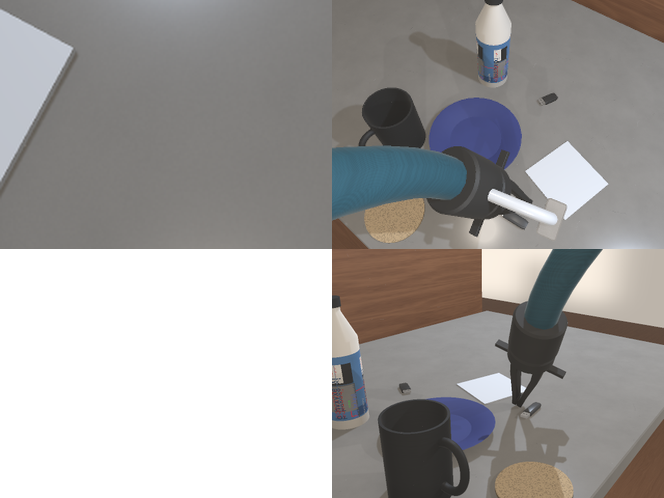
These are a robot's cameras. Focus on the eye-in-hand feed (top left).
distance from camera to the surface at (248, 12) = 13 cm.
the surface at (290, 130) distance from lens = 13 cm.
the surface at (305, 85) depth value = 13 cm.
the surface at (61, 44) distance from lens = 14 cm.
